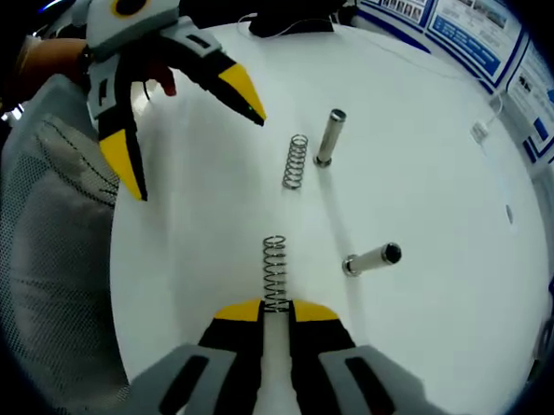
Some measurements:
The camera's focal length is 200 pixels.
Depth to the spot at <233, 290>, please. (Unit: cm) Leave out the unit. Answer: 13
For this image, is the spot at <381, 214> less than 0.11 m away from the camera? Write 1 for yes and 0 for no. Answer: 0
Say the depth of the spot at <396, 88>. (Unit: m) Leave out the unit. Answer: 0.25
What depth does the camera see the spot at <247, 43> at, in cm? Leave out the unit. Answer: 30
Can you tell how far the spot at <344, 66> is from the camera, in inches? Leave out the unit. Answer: 10
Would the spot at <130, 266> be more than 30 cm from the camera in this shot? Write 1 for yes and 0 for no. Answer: 0
